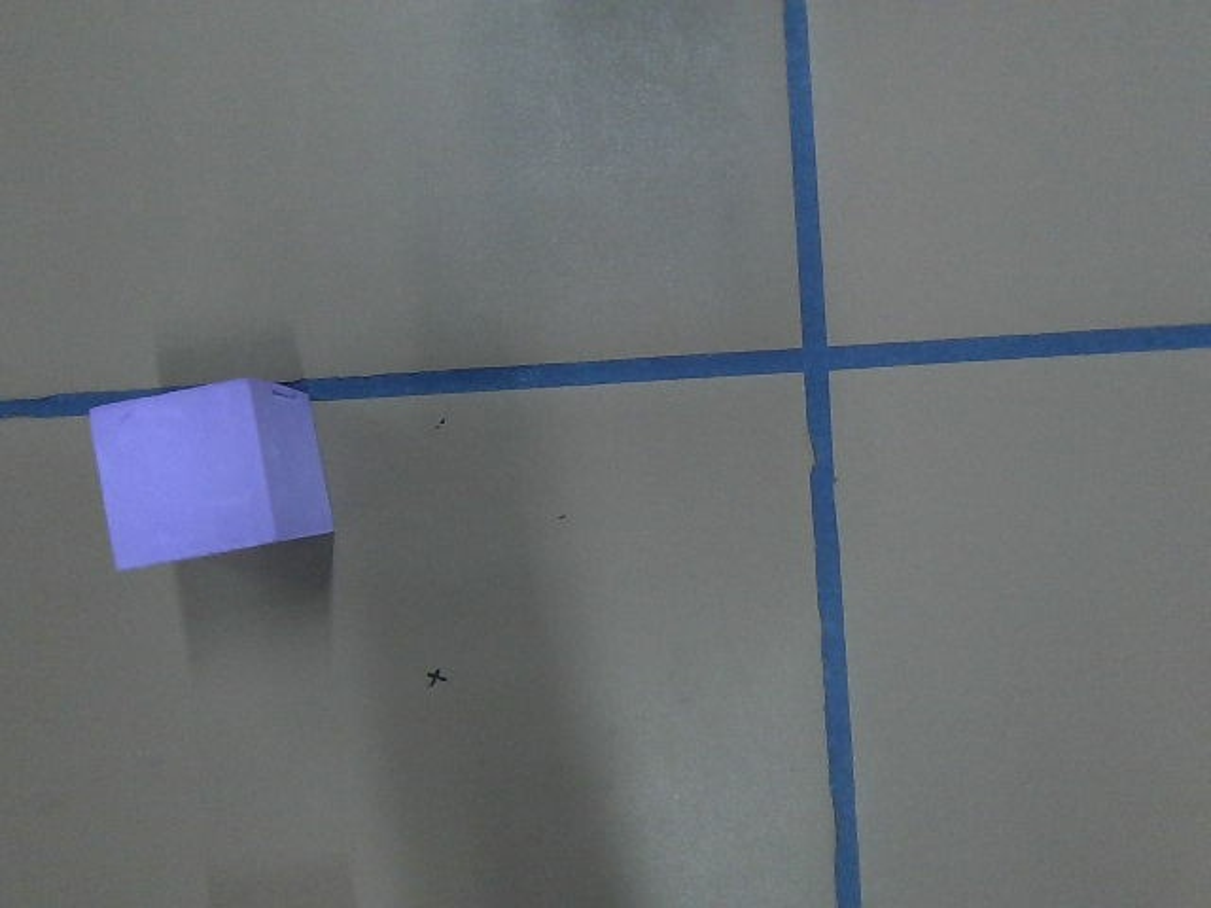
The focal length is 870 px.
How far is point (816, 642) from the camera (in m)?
0.361
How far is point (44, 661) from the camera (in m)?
0.368
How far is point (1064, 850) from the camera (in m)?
0.356
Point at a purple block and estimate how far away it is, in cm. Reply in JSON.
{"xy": [209, 468], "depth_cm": 31.0}
